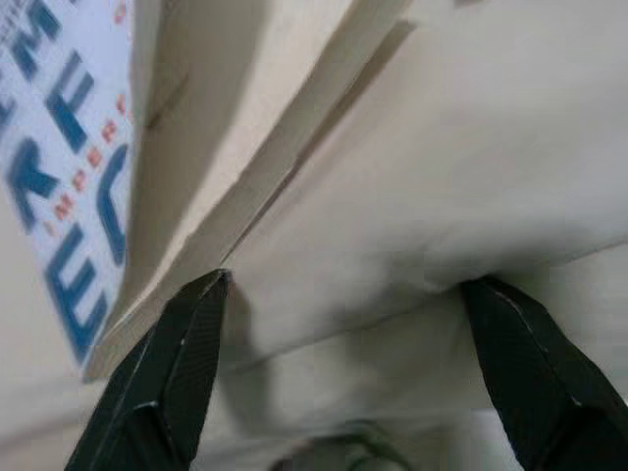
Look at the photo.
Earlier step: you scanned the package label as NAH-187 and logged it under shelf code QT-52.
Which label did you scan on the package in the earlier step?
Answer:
The package label was scanned as NAH-187.
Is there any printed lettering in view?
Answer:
Yes, there is.
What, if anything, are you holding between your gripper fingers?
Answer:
Nothing is clearly held between the fingers, which are spread apart.
What's the distance from my viewpoint to the spot @ (472, 168)?
Answer:
About 82 millimetres
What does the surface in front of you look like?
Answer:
It is a pale, cream or greyish surface with creases or seams running across it.
